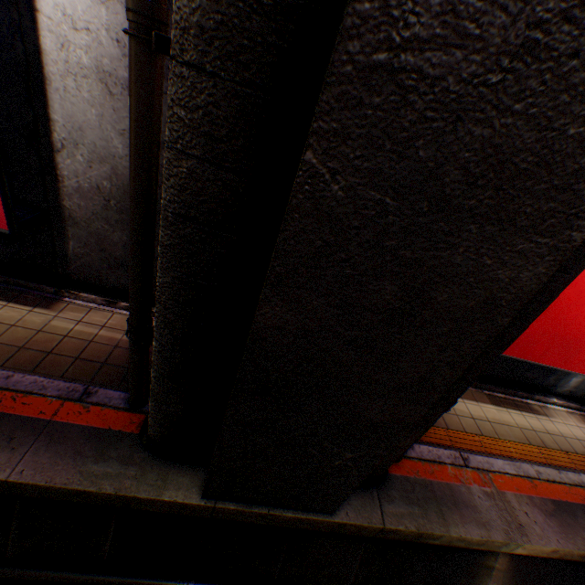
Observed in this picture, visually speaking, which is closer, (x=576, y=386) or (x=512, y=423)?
(x=512, y=423)

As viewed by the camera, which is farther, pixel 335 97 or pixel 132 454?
pixel 132 454

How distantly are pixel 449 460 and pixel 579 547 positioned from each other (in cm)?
181

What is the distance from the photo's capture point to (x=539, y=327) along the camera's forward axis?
14.8 ft

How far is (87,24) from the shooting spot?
308 centimetres

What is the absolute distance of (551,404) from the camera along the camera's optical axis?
6441mm

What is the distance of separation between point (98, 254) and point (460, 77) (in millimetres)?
5012

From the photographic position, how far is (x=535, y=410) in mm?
6094

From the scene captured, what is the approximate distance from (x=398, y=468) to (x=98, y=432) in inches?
154

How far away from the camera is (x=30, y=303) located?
453 cm

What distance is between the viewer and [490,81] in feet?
3.76

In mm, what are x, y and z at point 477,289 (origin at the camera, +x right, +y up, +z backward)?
(1065, 18, -1684)

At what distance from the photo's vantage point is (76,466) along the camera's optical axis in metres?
3.05

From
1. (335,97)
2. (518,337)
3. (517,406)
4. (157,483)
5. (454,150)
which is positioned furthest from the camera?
(517,406)

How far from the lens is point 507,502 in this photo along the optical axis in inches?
165

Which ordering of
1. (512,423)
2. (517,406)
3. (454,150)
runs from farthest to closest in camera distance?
(517,406)
(512,423)
(454,150)

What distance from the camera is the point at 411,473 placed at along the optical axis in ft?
13.5

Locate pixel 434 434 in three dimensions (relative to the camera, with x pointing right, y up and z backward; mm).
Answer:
(2323, -2323, -4781)

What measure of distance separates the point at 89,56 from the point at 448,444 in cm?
708

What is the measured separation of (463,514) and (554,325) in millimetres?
3056

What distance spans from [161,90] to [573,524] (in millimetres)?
7188

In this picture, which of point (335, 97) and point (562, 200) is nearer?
point (335, 97)

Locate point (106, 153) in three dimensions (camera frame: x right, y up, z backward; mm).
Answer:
(-2391, 1792, -3760)
